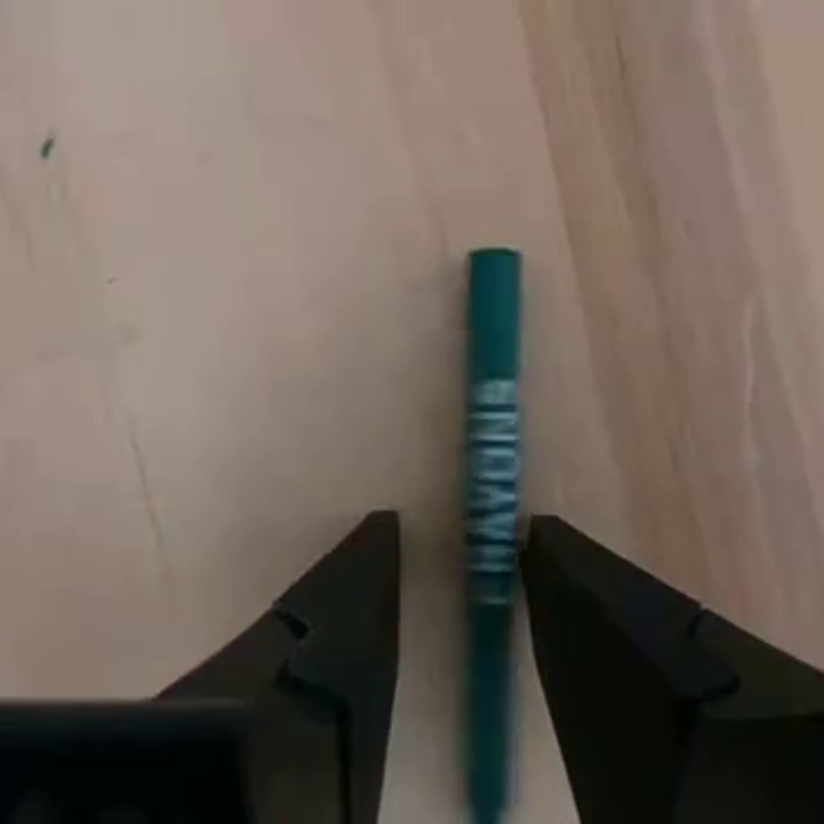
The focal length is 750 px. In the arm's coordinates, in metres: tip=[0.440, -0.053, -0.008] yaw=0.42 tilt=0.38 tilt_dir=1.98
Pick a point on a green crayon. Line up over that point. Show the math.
Green crayon: at (488, 458)
Where the gripper would land: (469, 542)
Offset right in the image ≈ 0.001 m
Offset up in the image ≈ 0.013 m
Image right, in the arm's axes = (cos(yaw), sin(yaw)) = (cos(0.42), sin(0.42)) = (0.913, 0.408)
Image up, in the arm's axes = (-sin(yaw), cos(yaw)) = (-0.408, 0.913)
Move = offset right × image right + offset up × image up = 0.001 × (0.913, 0.408) + 0.013 × (-0.408, 0.913) = (-0.004, 0.012) m
New position = tip + move = (0.440, -0.053) + (-0.004, 0.012) = (0.436, -0.041) m
Length of the move = √((-0.004)² + 0.012²) = 0.013 m
Already lined up (within 0.02 m)? 0.013 < 0.02, so yes
